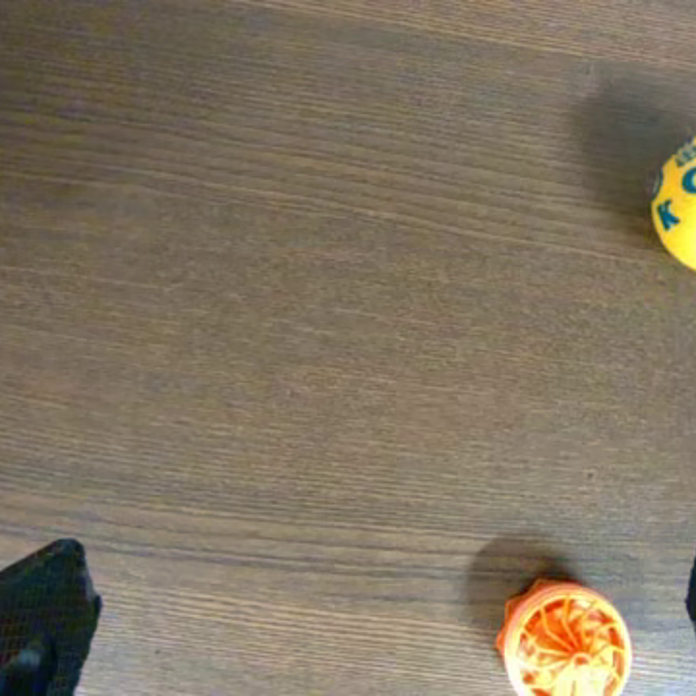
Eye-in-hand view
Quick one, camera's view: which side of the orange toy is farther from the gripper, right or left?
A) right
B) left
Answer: A)
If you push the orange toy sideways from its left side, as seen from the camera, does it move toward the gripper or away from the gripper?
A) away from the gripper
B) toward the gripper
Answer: A)
